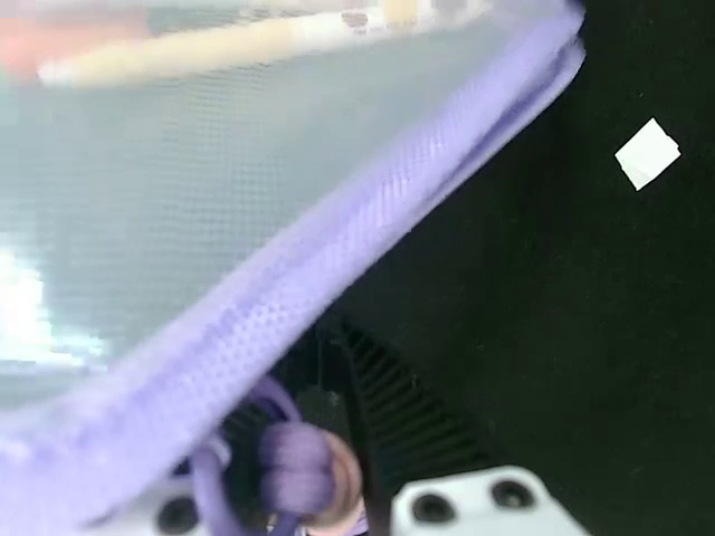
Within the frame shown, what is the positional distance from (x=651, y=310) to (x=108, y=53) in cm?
26.4

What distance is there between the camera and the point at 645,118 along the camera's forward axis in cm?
22.9

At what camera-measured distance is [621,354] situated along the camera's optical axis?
10.12 inches

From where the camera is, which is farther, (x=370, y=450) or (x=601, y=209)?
(x=601, y=209)

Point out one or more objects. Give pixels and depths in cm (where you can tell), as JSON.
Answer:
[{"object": "purple cord", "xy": [285, 452]}, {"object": "small white scrap", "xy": [648, 152], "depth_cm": 23.2}]

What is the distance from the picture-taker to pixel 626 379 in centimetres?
26.0

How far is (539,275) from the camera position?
0.812 ft

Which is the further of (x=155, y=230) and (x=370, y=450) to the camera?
(x=155, y=230)

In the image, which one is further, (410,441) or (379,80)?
(379,80)

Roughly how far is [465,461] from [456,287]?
0.185 meters

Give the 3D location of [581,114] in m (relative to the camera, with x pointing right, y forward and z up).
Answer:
(0.103, 0.229, 0.067)

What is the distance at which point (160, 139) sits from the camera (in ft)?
0.555

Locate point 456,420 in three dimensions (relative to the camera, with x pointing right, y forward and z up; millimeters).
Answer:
(16, 75, -23)

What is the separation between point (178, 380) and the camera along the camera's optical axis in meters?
0.072

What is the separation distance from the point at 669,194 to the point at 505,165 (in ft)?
0.257

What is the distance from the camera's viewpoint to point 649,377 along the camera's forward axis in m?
0.260

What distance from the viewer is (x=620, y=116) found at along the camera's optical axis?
22.9 centimetres

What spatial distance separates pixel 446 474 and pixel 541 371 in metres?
0.213
